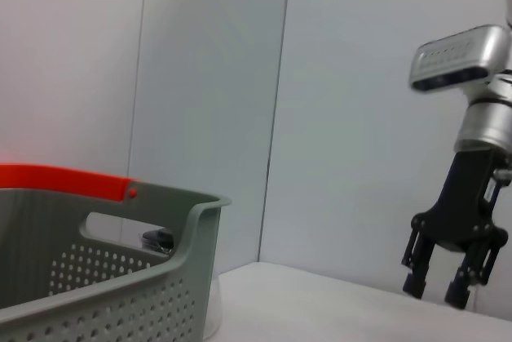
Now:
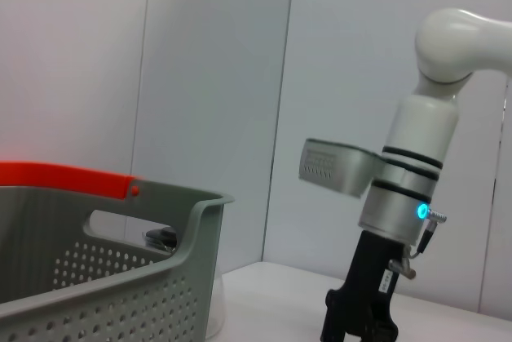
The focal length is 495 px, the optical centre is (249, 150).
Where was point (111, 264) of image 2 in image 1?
[108, 266]
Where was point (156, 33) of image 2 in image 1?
[152, 35]
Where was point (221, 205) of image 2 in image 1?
[218, 207]
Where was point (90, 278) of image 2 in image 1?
[86, 280]
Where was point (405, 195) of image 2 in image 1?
moved
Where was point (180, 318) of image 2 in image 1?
[178, 321]
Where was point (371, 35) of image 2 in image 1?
[367, 36]
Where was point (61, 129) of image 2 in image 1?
[58, 131]
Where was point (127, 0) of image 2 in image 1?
[124, 1]
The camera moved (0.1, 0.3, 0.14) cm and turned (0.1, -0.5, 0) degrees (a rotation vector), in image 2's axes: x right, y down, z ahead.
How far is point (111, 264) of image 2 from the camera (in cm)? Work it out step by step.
Same point in image 1: (108, 266)
Lens distortion: small
Without the rotation = (108, 266) rotated by (-0.1, 0.5, 0) degrees = (113, 267)
Shift in y = 267 - 264 = 3 px, too small to triangulate
Depth ≈ 48.0 cm
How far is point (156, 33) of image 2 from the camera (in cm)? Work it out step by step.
Same point in image 1: (152, 35)
Lens distortion: small
Without the rotation = (152, 35) rotated by (-0.1, 0.5, 0) degrees = (157, 36)
Shift in y = 36 - 33 = 3 px, too small to triangulate
Depth ≈ 66.1 cm
